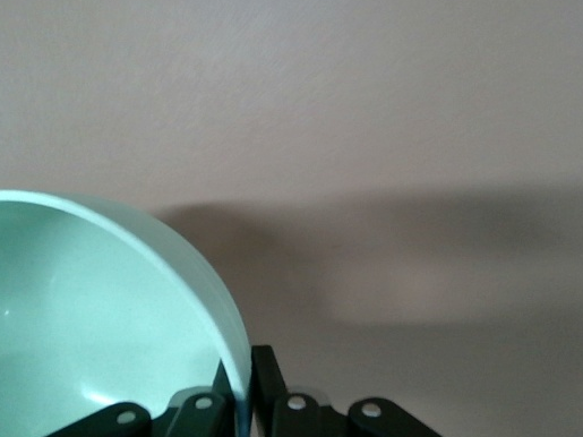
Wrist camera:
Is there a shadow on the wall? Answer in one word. Yes
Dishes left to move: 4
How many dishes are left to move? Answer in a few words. 4 dishes
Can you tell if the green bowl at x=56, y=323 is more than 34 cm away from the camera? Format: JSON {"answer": false}
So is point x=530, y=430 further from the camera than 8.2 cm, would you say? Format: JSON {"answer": true}
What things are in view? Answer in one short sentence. A pale teal bowl, black gripper fingers and a plain wall with shadows are in view.
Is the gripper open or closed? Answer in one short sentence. The gripper is closed on the rim of a bowl.
